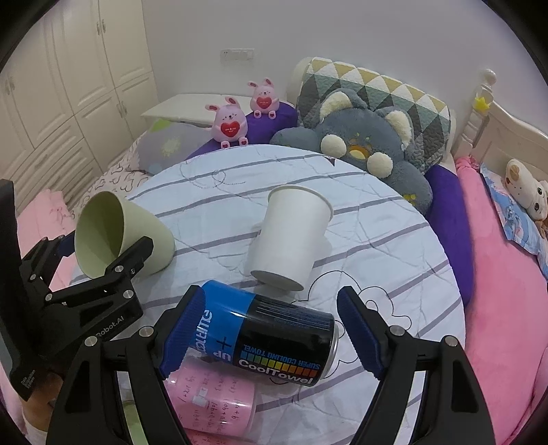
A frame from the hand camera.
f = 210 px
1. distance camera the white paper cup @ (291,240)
18.3 centimeters
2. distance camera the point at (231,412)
10.4 centimeters
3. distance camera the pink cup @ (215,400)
10.7 centimeters
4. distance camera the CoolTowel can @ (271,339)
12.9 centimeters
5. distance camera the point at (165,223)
25.9 centimeters
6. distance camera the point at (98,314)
8.4 centimeters
